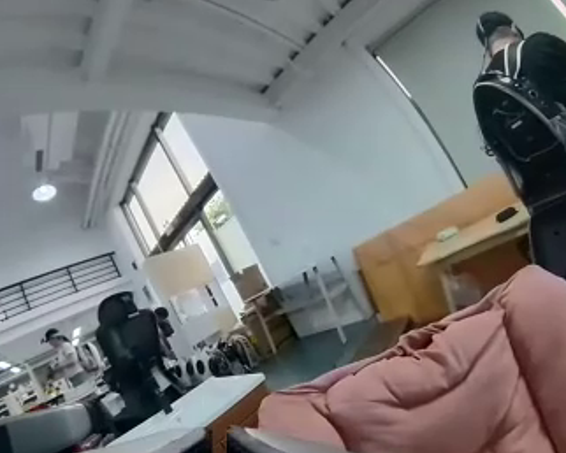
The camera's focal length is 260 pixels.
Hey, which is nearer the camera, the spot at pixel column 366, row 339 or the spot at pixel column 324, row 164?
The spot at pixel column 366, row 339.
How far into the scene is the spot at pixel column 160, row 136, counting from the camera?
14.5 feet.
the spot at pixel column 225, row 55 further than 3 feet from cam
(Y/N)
Y.
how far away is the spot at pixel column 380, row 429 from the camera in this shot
1.2 feet.
